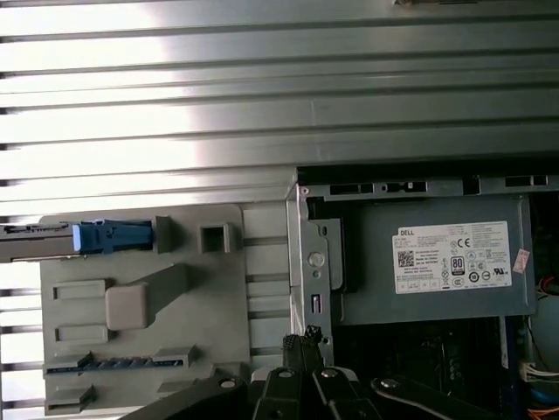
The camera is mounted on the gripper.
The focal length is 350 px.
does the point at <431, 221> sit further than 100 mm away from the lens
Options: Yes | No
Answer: Yes
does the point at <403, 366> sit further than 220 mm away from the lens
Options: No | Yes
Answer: Yes
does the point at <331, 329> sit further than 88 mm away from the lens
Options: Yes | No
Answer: Yes
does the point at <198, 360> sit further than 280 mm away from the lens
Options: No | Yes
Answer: Yes
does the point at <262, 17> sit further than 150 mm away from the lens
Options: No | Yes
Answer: Yes
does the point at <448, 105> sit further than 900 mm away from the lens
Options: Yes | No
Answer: No
